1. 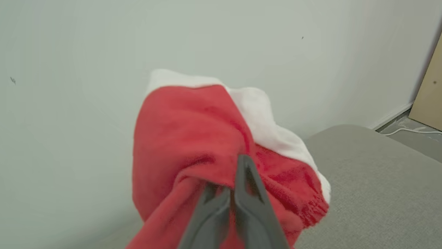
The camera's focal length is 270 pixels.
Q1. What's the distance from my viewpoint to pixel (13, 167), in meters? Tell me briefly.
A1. Looks like 0.386 metres.

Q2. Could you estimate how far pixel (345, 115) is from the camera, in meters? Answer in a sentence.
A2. Its depth is about 0.860 metres.

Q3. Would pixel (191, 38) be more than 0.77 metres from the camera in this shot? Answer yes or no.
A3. no

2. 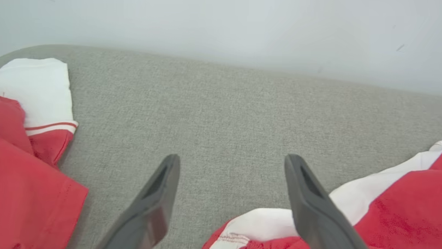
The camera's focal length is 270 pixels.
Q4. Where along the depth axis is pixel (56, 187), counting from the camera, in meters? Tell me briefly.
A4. Depth: 0.181 metres.

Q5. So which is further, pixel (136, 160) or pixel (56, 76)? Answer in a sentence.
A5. Pixel (56, 76) sits farther back.

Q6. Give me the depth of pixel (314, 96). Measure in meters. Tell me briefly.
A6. Maybe 0.320 metres.

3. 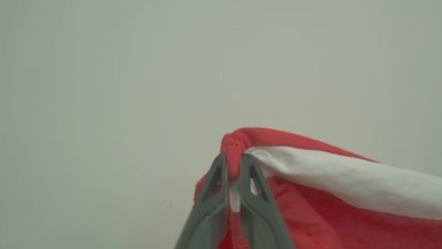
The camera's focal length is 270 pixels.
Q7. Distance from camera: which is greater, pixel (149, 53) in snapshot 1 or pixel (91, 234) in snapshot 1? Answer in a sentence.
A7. Pixel (91, 234) in snapshot 1 is farther.

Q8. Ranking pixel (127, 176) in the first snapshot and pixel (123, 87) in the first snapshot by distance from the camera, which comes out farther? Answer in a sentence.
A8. Pixel (127, 176) in the first snapshot lies farther out.

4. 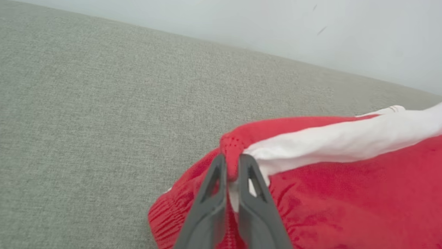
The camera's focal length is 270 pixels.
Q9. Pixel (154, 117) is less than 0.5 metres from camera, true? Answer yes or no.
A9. yes

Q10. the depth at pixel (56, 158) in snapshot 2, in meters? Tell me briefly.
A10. 0.217 metres or so.

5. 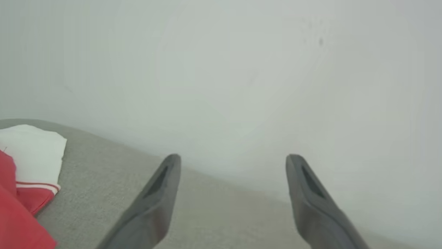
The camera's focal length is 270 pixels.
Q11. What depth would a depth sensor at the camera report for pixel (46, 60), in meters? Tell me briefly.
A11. Depth: 0.465 metres.

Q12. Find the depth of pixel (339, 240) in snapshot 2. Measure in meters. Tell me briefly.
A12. About 0.066 metres from the camera.

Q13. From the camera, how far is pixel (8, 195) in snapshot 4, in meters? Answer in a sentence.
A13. I'd say 0.146 metres.

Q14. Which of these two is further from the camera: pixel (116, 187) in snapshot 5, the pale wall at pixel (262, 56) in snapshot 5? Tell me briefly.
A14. The pale wall at pixel (262, 56) in snapshot 5, by depth.

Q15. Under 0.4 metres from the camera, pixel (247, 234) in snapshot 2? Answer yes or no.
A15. yes

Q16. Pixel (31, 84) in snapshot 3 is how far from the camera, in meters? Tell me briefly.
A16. About 0.277 metres from the camera.

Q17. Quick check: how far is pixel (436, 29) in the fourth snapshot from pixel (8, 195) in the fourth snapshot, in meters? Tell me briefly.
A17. Straight line: 0.644 metres.

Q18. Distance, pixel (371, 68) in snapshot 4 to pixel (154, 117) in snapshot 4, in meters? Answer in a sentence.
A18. I get 0.485 metres.

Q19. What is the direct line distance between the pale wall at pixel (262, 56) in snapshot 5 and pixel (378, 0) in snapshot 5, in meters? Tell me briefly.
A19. About 0.192 metres.

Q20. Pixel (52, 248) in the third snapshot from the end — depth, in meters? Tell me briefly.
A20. 0.278 metres or so.

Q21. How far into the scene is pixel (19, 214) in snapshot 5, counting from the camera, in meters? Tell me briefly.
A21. Depth: 0.202 metres.

